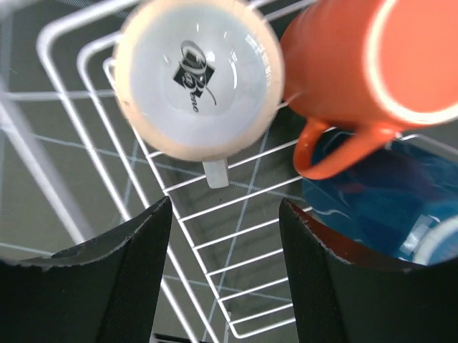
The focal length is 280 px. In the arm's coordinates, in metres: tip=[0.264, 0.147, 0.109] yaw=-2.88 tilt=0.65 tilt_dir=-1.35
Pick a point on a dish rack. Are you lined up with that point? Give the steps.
Dish rack: at (15, 125)
Spot straight below the gripper: (223, 167)
Offset right in the image ≈ -0.170 m
Offset up in the image ≈ 0.035 m
Image right, in the arm's axes = (cos(yaw), sin(yaw)) = (cos(-2.88), sin(-2.88)) = (-0.966, -0.259)
Image up, in the arm's axes = (-sin(yaw), cos(yaw)) = (0.259, -0.966)
Move = offset right * image right + offset up * image up = -0.170 * (-0.966, -0.259) + 0.035 * (0.259, -0.966) = (0.173, 0.010) m
Goal = tip + move = (0.264, 0.147) + (0.173, 0.010) = (0.437, 0.157) m
Length of the move = sqrt(0.173^2 + 0.010^2) = 0.173 m
Lined up (within 0.02 m)? 0.173 >= 0.02, so no
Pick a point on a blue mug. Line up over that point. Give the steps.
Blue mug: at (391, 203)
Spot straight below the gripper: (223, 167)
Offset right in the image ≈ 0.079 m
Offset up in the image ≈ 0.007 m, ignoring height (the point only appears below the landing spot because of the viewpoint)
Image right, in the arm's axes = (cos(yaw), sin(yaw)) = (cos(-2.88), sin(-2.88)) = (-0.966, -0.259)
Image up, in the arm's axes = (-sin(yaw), cos(yaw)) = (0.259, -0.966)
Move = offset right * image right + offset up * image up = 0.079 * (-0.966, -0.259) + 0.007 * (0.259, -0.966) = (-0.075, -0.027) m
Goal = tip + move = (0.264, 0.147) + (-0.075, -0.027) = (0.189, 0.120) m
Length of the move = sqrt((-0.075)^2 + (-0.027)^2) = 0.080 m
Lined up before moving (within 0.02 m)? 0.080 >= 0.02, so no
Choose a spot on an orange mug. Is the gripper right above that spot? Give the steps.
Orange mug: at (371, 64)
Spot straight below the gripper: (223, 167)
Offset right in the image ≈ 0.053 m
Offset up in the image ≈ 0.067 m
Image right, in the arm's axes = (cos(yaw), sin(yaw)) = (cos(-2.88), sin(-2.88)) = (-0.966, -0.259)
Image up, in the arm's axes = (-sin(yaw), cos(yaw)) = (0.259, -0.966)
Move = offset right * image right + offset up * image up = 0.053 * (-0.966, -0.259) + 0.067 * (0.259, -0.966) = (-0.034, -0.078) m
Goal = tip + move = (0.264, 0.147) + (-0.034, -0.078) = (0.230, 0.069) m
Length of the move = sqrt((-0.034)^2 + (-0.078)^2) = 0.085 m
Lined up (within 0.02 m)? 0.085 >= 0.02, so no
